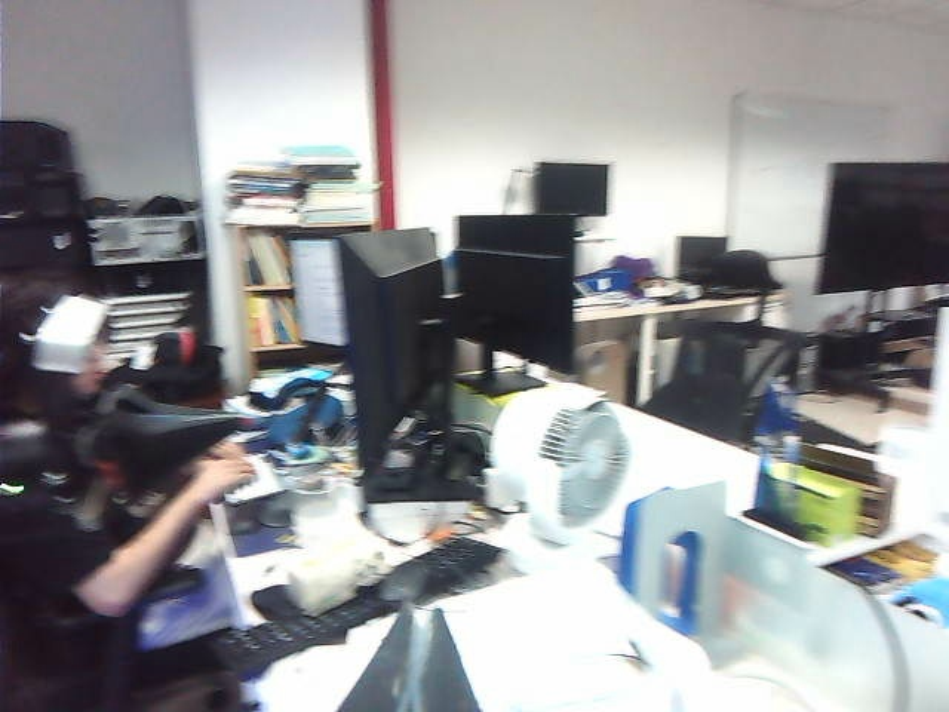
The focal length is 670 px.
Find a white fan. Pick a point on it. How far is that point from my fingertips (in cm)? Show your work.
Where the fingertips would meet: pixel (420, 616), depth ≈ 9.6 cm
White fan: pixel (558, 441), depth ≈ 104.8 cm
Forward = object depth − fingertip depth = 104.8 − 9.6 = 95.2 cm
Right of the fingertips ≈ 12.6 cm
Down from the fingertips ≈ 9.9 cm
Total distance = √(forward² + right² + down²) = √(95.2² + 12.6² + 9.9²) = 96.5 cm
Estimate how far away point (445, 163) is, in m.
3.819
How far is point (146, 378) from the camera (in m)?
2.597
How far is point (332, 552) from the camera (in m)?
1.021
